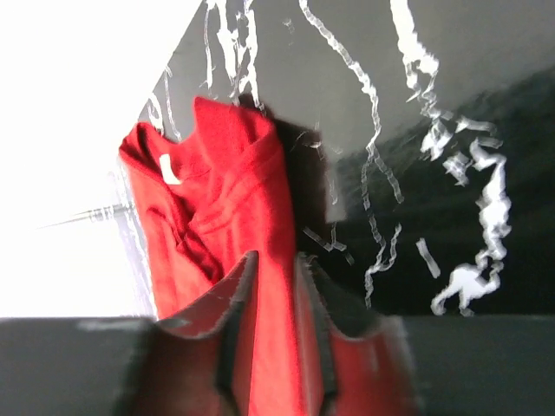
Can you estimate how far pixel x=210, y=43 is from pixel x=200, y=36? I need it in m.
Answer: 0.011 m
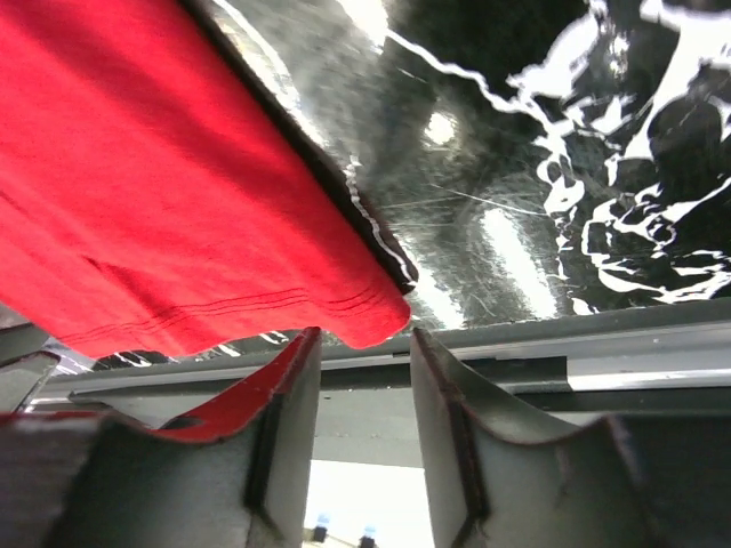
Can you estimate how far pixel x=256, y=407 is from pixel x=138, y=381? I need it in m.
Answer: 0.357 m
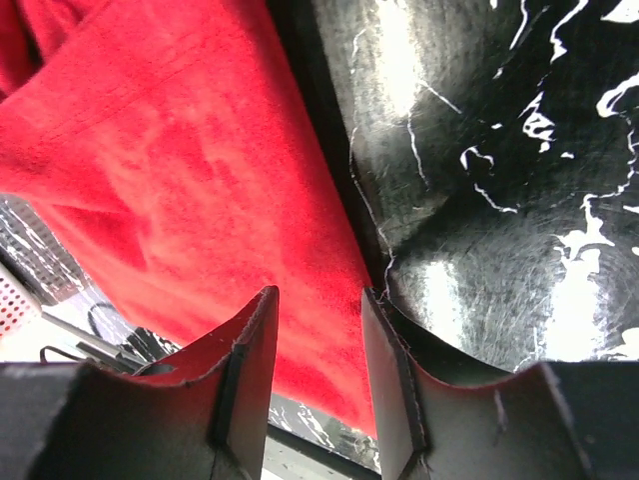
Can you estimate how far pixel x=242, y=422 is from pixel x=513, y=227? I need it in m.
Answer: 0.089 m
